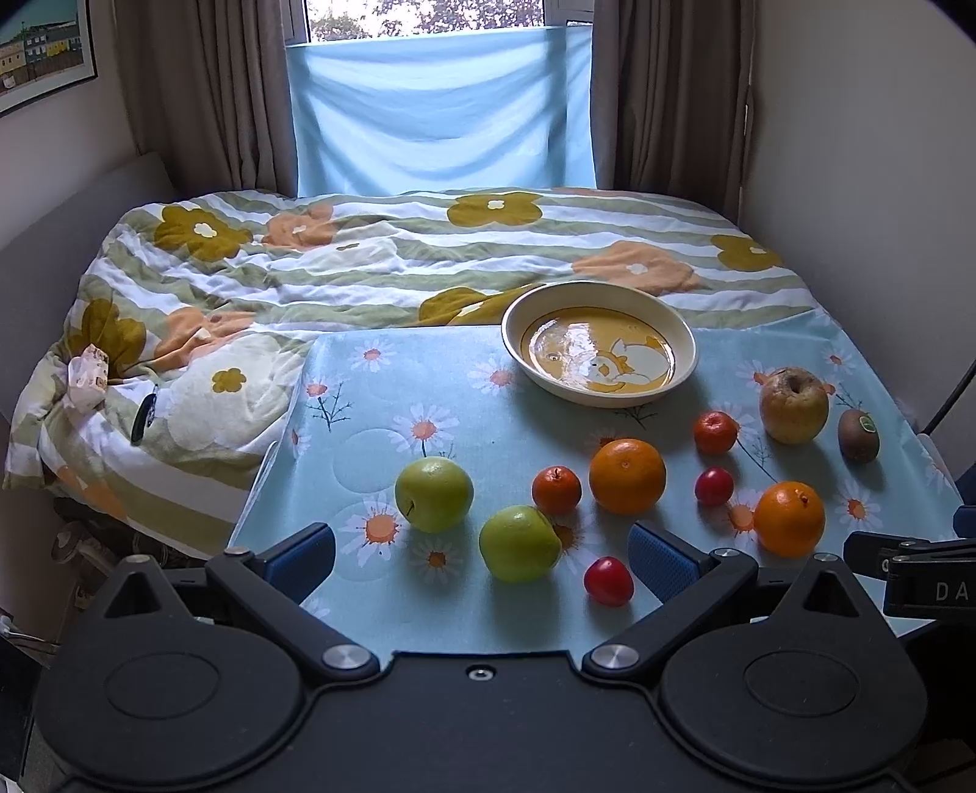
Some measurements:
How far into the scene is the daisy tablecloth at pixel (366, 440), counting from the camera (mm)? The distance between the lens and the daisy tablecloth at pixel (366, 440) is 403 millimeters.
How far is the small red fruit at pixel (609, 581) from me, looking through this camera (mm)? The camera sees the small red fruit at pixel (609, 581) at a depth of 276 millimeters.
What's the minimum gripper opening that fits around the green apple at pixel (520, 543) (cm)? The width across the green apple at pixel (520, 543) works out to 5.0 centimeters.
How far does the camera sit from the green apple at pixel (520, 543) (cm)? The green apple at pixel (520, 543) lies at roughly 27.8 centimeters from the camera.
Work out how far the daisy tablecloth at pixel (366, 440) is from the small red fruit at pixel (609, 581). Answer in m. The vector from the daisy tablecloth at pixel (366, 440) to the small red fruit at pixel (609, 581) has a length of 0.242 meters.
